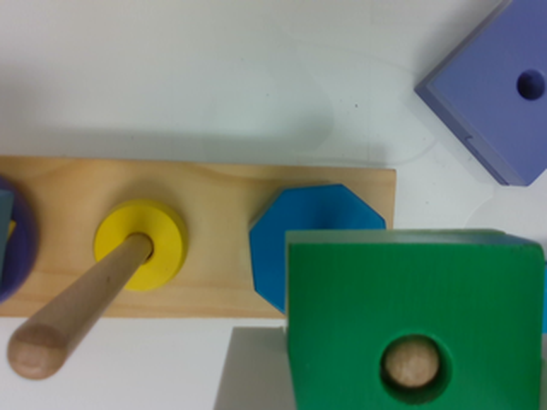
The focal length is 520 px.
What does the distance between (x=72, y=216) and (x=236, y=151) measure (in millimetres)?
97

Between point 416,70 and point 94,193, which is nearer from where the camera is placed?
point 94,193

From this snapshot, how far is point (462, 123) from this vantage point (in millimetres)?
293

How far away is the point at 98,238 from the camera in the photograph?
26.5 cm

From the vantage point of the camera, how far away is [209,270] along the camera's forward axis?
29.1cm

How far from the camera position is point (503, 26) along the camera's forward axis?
0.286 metres

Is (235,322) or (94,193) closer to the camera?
(94,193)

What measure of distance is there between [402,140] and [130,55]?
165mm

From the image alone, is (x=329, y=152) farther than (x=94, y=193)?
Yes

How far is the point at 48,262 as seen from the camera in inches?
11.15

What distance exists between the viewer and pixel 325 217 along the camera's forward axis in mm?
262

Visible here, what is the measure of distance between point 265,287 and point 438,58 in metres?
0.170

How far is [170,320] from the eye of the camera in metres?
0.311

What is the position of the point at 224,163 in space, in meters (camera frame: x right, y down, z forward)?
(-0.029, -0.024, 0.307)

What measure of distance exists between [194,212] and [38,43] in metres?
0.128

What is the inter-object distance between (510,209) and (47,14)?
0.292 m

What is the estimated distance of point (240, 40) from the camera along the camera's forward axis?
11.89 inches

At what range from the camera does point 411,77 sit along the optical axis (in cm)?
31.1

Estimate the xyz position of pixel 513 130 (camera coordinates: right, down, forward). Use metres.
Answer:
(0.132, -0.040, 0.291)

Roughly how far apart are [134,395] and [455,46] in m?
0.280

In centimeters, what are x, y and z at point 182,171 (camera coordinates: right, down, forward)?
(-5.0, -1.8, 28.6)
